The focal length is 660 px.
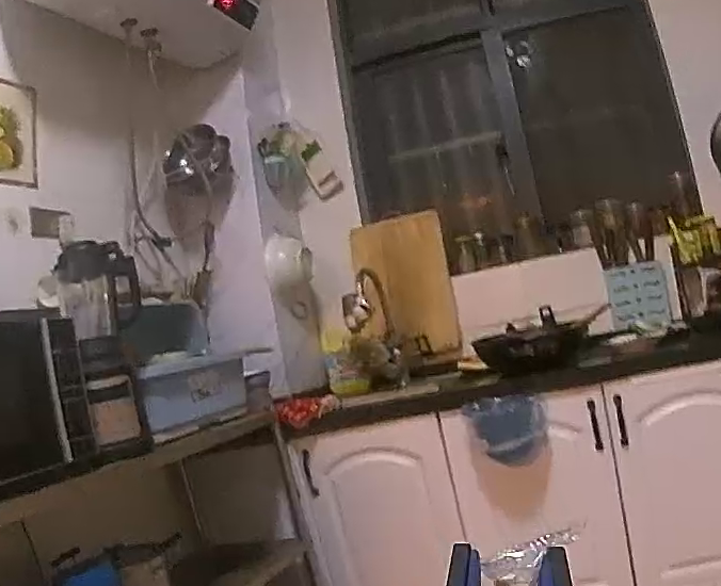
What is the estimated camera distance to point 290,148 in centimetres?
226.0

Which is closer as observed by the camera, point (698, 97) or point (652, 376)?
point (652, 376)

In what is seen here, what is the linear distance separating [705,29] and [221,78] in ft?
5.417

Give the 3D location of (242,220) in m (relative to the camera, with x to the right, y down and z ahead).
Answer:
(-0.387, -0.242, 2.112)

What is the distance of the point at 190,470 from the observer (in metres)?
1.842

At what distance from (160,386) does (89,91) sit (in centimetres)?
98.4

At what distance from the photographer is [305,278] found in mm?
2158

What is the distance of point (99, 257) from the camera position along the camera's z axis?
130.8 centimetres

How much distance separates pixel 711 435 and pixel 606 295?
701 millimetres

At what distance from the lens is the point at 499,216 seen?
88.17 inches

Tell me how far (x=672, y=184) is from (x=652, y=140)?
0.175 m

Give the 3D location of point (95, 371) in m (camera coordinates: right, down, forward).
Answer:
(-0.524, 0.131, 1.207)

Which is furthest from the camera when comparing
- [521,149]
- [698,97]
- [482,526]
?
[521,149]

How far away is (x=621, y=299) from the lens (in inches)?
76.64

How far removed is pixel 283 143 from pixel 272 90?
281 millimetres

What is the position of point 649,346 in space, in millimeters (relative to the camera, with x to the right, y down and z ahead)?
(732, 126, 1556)

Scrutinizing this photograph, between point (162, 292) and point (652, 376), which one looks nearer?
point (652, 376)

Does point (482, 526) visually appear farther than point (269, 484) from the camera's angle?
No

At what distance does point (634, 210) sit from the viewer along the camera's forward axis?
2010mm

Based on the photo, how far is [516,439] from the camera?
146.1 cm

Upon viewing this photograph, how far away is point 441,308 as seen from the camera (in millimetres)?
2149

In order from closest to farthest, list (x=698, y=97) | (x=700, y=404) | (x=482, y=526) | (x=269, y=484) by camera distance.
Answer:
(x=700, y=404) → (x=482, y=526) → (x=269, y=484) → (x=698, y=97)

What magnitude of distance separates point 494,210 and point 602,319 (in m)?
0.555
